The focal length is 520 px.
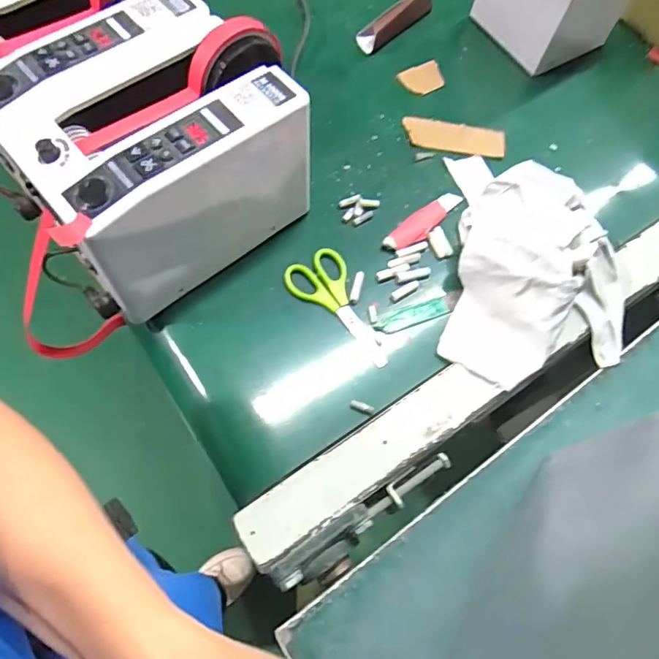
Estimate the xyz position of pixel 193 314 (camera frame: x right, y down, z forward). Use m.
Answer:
(-0.128, -0.014, 0.492)

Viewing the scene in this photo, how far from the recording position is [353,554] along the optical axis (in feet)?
1.409

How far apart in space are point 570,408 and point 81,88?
500mm

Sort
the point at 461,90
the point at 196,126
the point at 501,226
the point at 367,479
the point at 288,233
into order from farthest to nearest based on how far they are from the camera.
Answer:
the point at 461,90 → the point at 288,233 → the point at 501,226 → the point at 367,479 → the point at 196,126

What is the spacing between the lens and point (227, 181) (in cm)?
42.5

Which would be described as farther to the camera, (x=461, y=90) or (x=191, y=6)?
(x=461, y=90)

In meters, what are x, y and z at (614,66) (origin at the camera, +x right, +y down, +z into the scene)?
(0.368, -0.339, 0.675)

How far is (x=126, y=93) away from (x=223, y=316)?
0.204 m

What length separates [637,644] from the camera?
0.211 metres

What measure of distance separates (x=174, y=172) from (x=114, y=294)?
12.6 cm

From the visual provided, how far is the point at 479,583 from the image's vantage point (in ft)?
1.342

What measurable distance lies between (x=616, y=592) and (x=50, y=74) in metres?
0.502

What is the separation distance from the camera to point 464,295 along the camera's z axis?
1.671 feet

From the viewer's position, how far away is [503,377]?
46.9 centimetres

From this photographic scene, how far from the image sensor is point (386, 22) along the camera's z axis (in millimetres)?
638

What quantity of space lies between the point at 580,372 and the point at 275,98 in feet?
1.217

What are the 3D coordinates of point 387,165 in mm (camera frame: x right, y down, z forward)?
(65, -183, 582)

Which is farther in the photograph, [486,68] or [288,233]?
[486,68]

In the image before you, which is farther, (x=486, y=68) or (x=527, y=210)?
(x=486, y=68)

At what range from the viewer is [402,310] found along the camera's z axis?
50.6 centimetres

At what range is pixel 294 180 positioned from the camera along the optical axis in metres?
0.489

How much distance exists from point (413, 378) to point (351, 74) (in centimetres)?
39.4

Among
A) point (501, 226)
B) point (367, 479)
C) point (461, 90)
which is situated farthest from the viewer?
point (461, 90)
